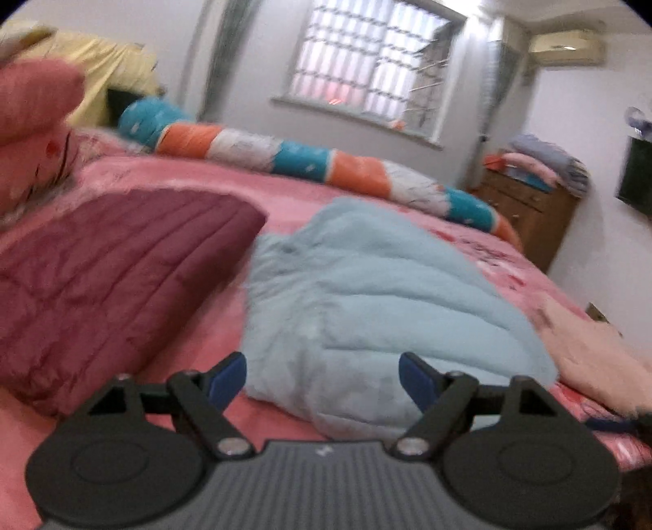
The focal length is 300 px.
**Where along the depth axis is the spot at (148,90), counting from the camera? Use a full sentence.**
Measured from the camera, the spot at (148,90) is 121.2 centimetres away.

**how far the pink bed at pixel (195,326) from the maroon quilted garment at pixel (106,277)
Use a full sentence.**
As the crow flies, the pink bed at pixel (195,326) to the maroon quilted garment at pixel (106,277) is 11.0 centimetres.

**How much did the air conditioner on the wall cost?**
I can't tell its price from a photo.

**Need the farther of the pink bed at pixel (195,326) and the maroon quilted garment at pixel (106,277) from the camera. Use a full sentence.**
Of the pink bed at pixel (195,326) and the maroon quilted garment at pixel (106,277), the more remote from the camera is the pink bed.

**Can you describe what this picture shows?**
A black gripper with two blue-tipped fingers faces a bed with pink bedding, where a maroon quilted item and a light blue one lie in front of a long striped bolster, with a window, a wooden dresser and an air conditioner behind.

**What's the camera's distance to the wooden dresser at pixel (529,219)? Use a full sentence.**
The distance from the camera to the wooden dresser at pixel (529,219) is 158.1 centimetres.

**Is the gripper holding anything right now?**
No, nothing appears to be held between the gripper's fingers.

